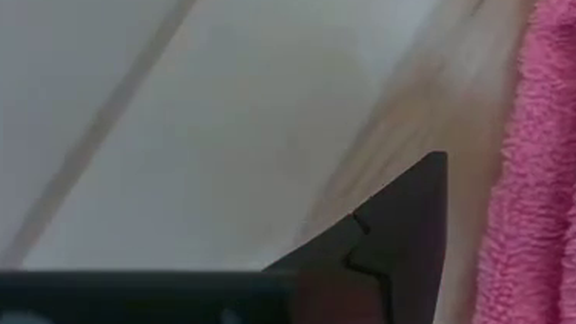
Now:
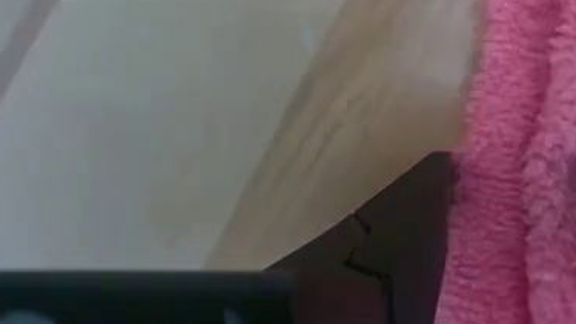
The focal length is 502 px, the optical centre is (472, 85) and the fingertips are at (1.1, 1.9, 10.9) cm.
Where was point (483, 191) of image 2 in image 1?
[519, 223]
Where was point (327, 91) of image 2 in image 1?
[384, 130]
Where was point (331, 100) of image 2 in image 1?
[386, 138]
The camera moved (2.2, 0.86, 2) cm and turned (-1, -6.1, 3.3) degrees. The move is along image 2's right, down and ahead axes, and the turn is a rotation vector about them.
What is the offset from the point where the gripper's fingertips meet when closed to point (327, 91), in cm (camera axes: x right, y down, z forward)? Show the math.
In image 1: (384, 130)
Lens distortion: small
Corrected for the turn = (384, 130) rotated by (1, 6.1, -3.3) degrees = (441, 124)
Parallax in x = 441 - 327 = 114 px
Pixels from centre = 441 - 472 = -31 px
Depth = (focal length * move right - pixels from centre * move ahead) / parallax = (502 * 2.2 - (-31) * 2) / 114 = (1104.4 - (-62)) / 114 = 1166.4 / 114 = 10.2 cm
Right of the camera = (x - centre x) * depth / focal length = (327 - 472) * 10.2 / 502 = -2.9 cm
Down from the camera = (y - centre y) * depth / focal length = (91 - 85) * 10.2 / 502 = 0.1 cm
Offset = (right, down, depth) - fingertips = (-2.9, 0.1, 10.2) - (1.1, 1.9, 10.9) = (-4.0, -1.8, -0.7) cm
Is that point where the fingertips would close? no
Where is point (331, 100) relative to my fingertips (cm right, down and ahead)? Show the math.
In image 1: (386, 138)
Lens distortion: small
Corrected for the turn = (386, 138) rotated by (1, 6.1, -3.3) degrees = (443, 132)
Parallax in x = 443 - 331 = 112 px
Pixels from centre = 443 - 472 = -29 px
Depth = (focal length * move right - pixels from centre * move ahead) / parallax = (502 * 2.2 - (-29) * 2) / 112 = (1104.4 - (-58)) / 112 = 1162.4 / 112 = 10.4 cm
Right of the camera = (x - centre x) * depth / focal length = (331 - 472) * 10.4 / 502 = -2.9 cm
Down from the camera = (y - centre y) * depth / focal length = (100 - 85) * 10.4 / 502 = 0.3 cm
Offset = (right, down, depth) - fingertips = (-2.9, 0.3, 10.4) - (1.1, 1.9, 10.9) = (-4.0, -1.6, -0.5) cm
Is that point where the fingertips would close? maybe
